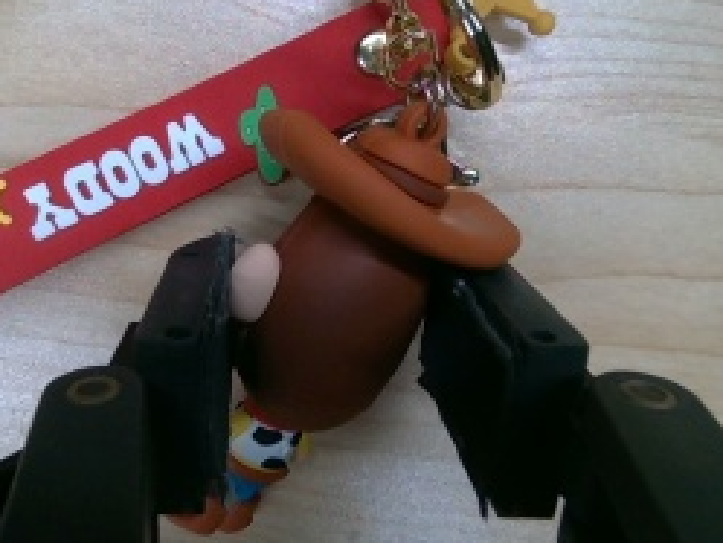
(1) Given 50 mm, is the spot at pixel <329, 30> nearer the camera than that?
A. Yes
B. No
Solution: B
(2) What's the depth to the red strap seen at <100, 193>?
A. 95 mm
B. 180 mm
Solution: A
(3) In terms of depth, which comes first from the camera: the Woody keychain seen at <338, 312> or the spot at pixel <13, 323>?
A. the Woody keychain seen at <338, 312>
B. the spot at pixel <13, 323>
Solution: A
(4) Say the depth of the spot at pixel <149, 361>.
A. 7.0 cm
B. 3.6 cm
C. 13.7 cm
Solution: A
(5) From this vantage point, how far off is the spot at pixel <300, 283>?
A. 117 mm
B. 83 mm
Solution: B
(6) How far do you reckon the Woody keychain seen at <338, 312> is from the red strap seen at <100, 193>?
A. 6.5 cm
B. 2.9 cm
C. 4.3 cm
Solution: C
